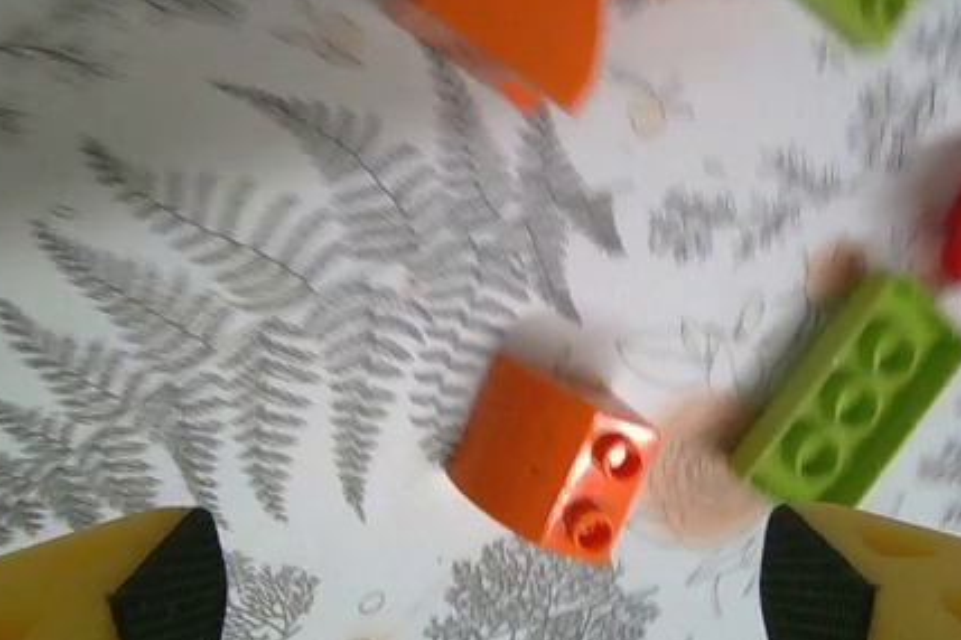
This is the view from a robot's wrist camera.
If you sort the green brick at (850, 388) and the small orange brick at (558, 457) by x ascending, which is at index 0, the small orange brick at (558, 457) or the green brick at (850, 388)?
the small orange brick
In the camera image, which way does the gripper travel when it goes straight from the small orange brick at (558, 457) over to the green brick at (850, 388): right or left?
right
